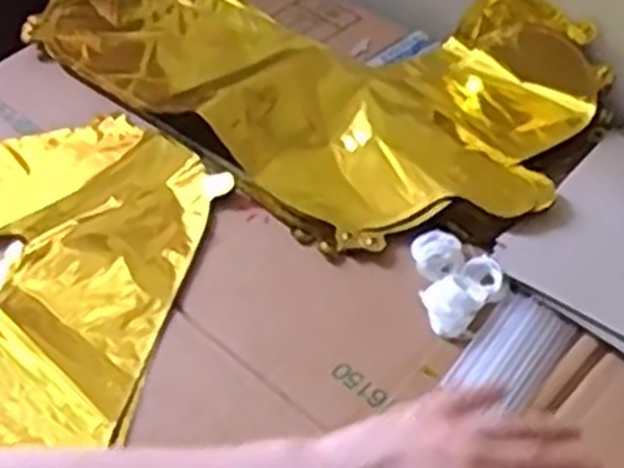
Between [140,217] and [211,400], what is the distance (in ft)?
0.473

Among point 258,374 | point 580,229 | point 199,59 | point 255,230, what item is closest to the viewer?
point 258,374

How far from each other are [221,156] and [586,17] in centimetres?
26.9

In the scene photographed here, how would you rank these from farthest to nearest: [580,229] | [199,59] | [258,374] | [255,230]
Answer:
[199,59] → [580,229] → [255,230] → [258,374]

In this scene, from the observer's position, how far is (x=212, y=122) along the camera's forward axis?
0.630m

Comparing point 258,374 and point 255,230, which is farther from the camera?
point 255,230

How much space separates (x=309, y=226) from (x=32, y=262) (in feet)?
0.582

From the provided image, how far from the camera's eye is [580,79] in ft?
2.168

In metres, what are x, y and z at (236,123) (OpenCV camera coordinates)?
(-0.052, -0.075, 0.631)

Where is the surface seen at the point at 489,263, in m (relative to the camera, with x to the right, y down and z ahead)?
(0.111, 0.018, 0.578)

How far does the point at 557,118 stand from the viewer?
65.8cm

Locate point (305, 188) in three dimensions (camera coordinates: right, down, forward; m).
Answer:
(-0.004, -0.030, 0.610)

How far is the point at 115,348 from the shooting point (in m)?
0.532

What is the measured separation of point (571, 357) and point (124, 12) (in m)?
0.449

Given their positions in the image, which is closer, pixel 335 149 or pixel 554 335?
pixel 554 335

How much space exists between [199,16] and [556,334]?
0.393 meters

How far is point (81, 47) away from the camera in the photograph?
72.2cm

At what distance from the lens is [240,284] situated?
1.861ft

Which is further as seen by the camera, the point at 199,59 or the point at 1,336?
the point at 199,59

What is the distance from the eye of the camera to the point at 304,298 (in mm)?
563

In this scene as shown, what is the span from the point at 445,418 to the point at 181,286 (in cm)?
19.4

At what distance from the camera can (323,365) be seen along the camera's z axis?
20.86 inches

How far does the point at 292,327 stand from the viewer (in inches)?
21.55
